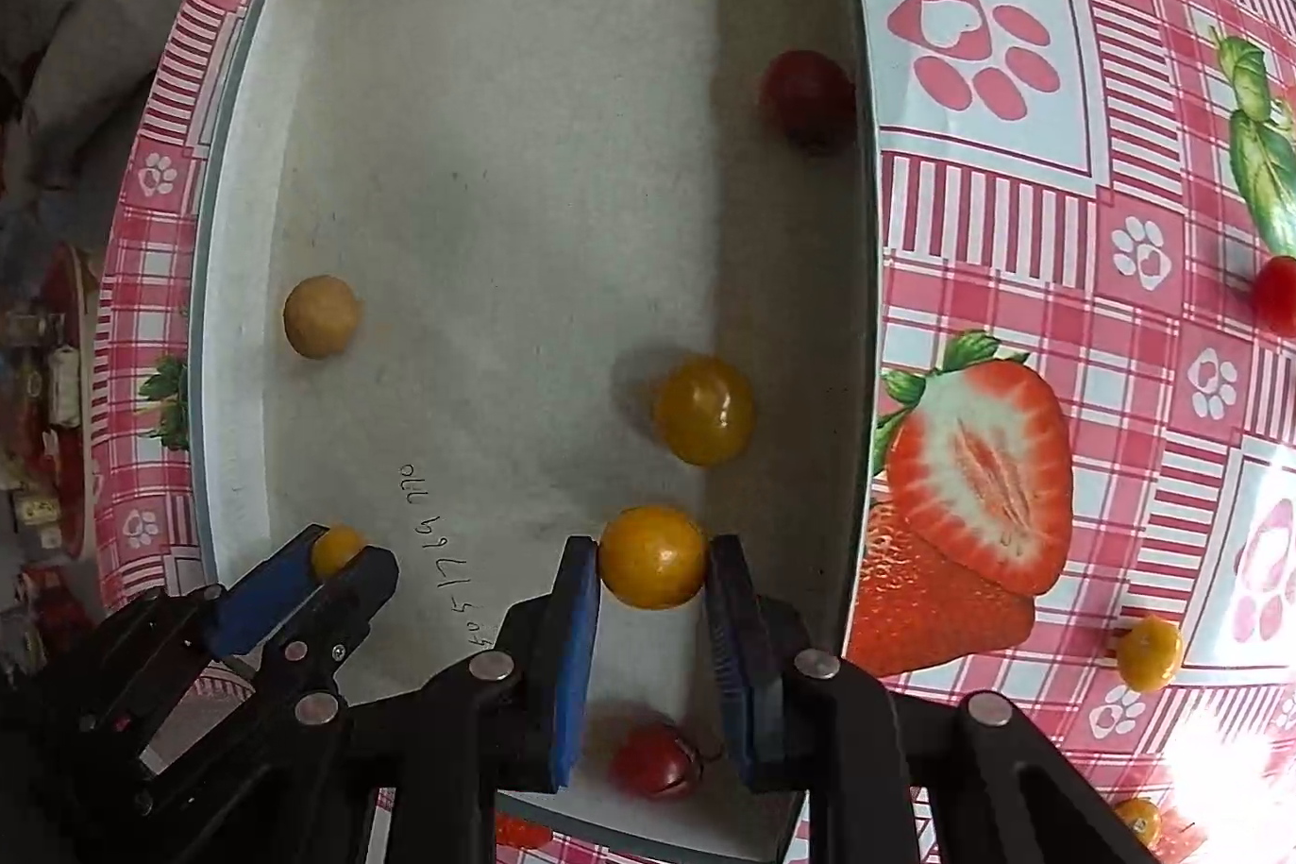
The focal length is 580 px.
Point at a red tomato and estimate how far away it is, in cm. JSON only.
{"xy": [806, 91], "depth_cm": 11.0}
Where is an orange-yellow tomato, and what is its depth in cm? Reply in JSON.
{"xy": [649, 547], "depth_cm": 11.3}
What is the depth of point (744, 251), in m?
0.132
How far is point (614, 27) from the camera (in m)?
0.138
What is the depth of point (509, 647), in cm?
8.7
